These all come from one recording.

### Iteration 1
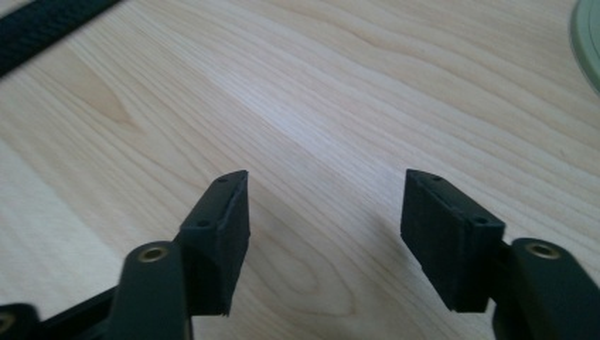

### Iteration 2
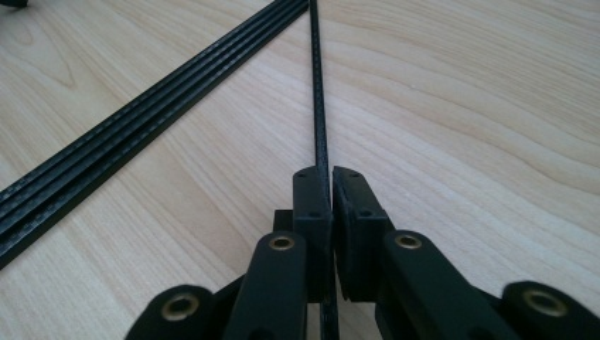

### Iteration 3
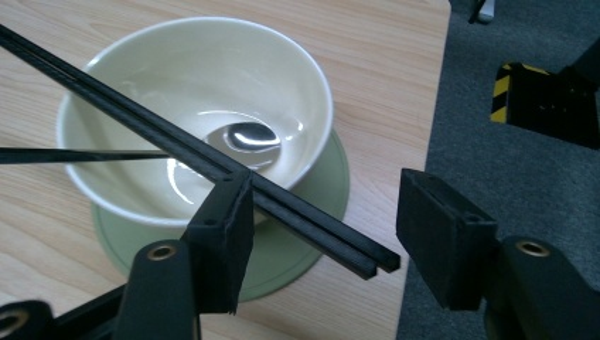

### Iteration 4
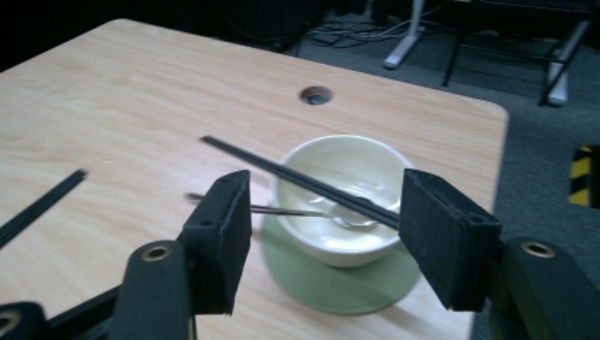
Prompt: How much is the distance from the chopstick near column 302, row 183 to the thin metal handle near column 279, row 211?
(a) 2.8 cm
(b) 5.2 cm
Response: (b) 5.2 cm

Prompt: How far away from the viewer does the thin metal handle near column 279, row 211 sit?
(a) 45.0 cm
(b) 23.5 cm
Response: (b) 23.5 cm

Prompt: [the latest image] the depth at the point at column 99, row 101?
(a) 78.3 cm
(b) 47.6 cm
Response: (b) 47.6 cm

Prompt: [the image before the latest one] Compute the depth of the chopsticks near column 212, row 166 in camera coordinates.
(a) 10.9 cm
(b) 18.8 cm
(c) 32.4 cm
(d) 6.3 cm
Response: (a) 10.9 cm

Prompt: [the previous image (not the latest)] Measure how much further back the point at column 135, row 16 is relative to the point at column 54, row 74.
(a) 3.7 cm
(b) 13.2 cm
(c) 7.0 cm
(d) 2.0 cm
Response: (b) 13.2 cm

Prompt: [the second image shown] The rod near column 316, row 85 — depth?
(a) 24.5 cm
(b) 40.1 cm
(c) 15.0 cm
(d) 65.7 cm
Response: (c) 15.0 cm

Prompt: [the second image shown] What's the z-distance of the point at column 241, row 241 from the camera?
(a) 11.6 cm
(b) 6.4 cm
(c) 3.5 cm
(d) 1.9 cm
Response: (a) 11.6 cm

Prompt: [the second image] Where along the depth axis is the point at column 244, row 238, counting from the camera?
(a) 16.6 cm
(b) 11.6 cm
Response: (b) 11.6 cm

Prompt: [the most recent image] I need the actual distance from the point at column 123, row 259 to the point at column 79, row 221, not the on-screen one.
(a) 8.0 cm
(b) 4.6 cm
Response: (a) 8.0 cm

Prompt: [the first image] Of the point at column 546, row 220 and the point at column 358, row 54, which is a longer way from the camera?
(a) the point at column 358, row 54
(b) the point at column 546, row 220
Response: (a) the point at column 358, row 54

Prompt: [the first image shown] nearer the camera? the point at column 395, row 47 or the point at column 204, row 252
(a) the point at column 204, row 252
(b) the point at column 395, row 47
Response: (a) the point at column 204, row 252

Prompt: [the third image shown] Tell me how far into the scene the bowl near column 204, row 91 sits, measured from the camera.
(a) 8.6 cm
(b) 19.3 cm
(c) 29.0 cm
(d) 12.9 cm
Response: (b) 19.3 cm

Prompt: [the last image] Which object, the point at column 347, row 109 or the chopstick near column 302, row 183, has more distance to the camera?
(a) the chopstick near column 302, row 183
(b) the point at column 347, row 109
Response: (b) the point at column 347, row 109

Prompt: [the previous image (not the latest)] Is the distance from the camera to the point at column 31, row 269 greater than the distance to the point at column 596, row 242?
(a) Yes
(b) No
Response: (b) No

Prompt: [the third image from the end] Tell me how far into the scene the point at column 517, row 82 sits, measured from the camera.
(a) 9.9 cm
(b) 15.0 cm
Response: (b) 15.0 cm

